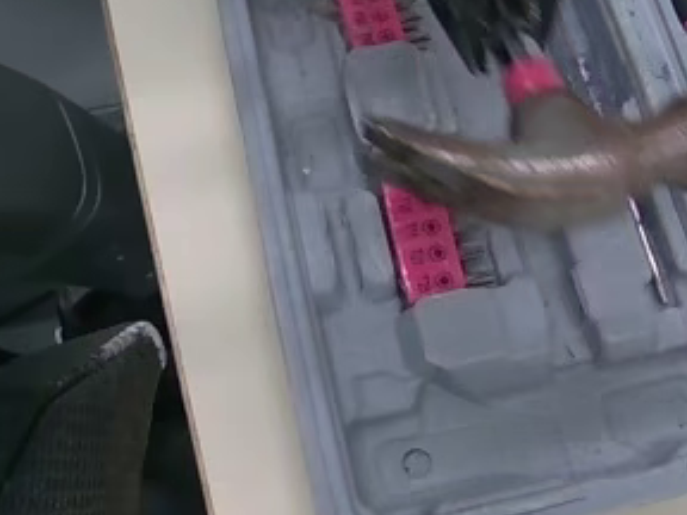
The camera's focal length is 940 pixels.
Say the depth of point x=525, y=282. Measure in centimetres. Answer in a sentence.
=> I'd estimate 23.8 cm.
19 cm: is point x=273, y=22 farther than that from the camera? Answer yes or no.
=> Yes.
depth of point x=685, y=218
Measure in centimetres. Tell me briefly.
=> 24.2 cm.
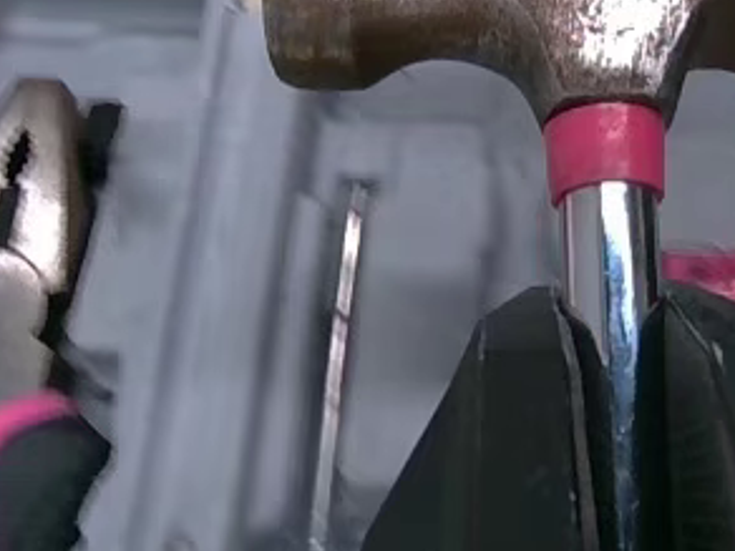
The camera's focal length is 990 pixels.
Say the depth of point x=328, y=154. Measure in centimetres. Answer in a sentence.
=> I'd estimate 17.6 cm.
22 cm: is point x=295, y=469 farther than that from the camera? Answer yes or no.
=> No.
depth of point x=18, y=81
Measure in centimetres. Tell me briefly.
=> 19.1 cm.
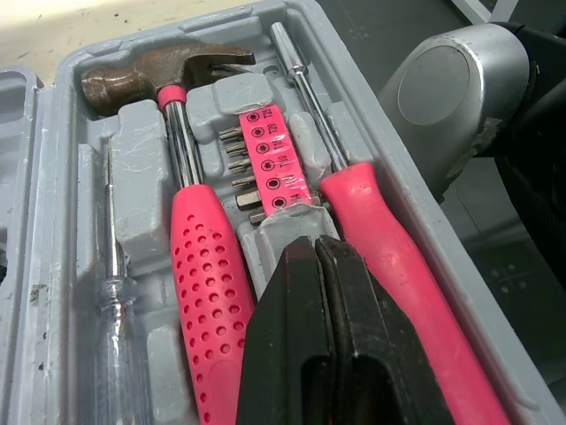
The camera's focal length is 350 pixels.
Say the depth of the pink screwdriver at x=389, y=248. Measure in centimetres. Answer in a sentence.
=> I'd estimate 9.6 cm.
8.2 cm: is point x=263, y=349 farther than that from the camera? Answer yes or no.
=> No.
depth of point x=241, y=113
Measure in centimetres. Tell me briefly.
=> 13.1 cm.
